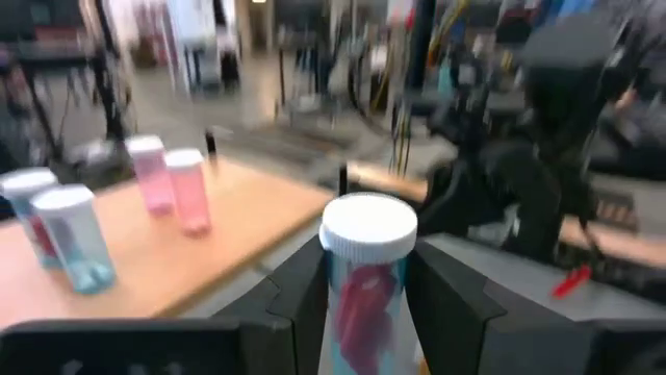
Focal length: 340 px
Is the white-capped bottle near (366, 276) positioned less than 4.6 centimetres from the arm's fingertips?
yes

